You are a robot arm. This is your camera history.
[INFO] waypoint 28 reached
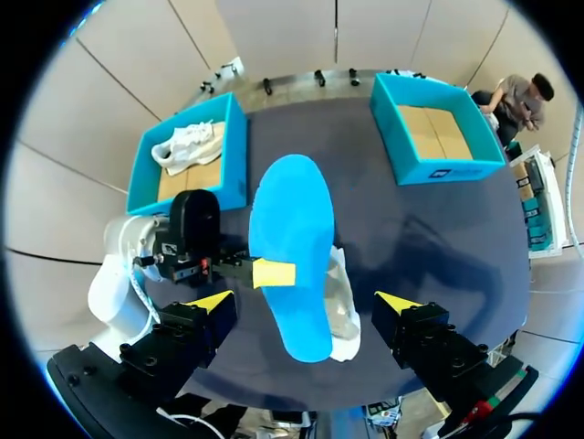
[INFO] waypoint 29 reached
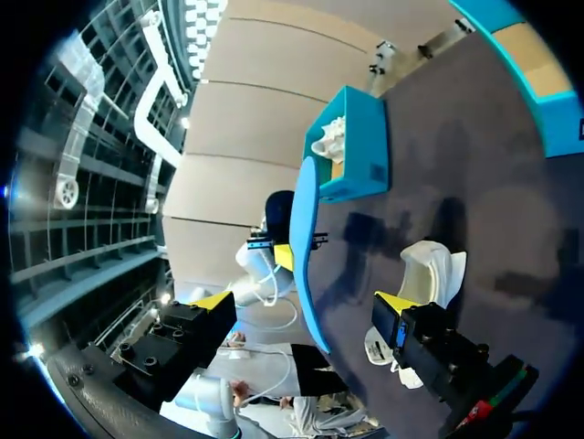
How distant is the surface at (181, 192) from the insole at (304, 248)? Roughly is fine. 175 cm.
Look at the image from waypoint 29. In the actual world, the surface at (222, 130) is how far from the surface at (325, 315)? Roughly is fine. 185 cm.
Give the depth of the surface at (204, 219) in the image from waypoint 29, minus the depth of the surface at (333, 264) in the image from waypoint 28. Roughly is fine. 114 cm.
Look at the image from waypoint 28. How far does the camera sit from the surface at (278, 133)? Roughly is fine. 53 cm.
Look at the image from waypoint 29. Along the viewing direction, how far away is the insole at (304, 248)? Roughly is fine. 19 cm.
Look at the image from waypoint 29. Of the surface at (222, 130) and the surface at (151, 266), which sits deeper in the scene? The surface at (151, 266).
